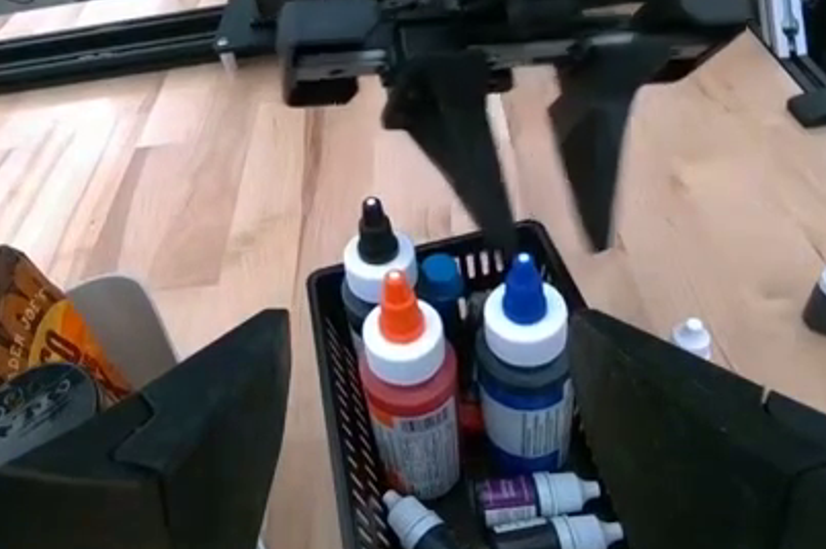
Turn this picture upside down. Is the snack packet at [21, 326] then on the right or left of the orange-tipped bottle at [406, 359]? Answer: Right
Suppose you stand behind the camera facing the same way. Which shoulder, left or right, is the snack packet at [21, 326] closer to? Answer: Left
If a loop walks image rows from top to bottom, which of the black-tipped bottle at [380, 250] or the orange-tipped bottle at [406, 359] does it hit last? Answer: The orange-tipped bottle
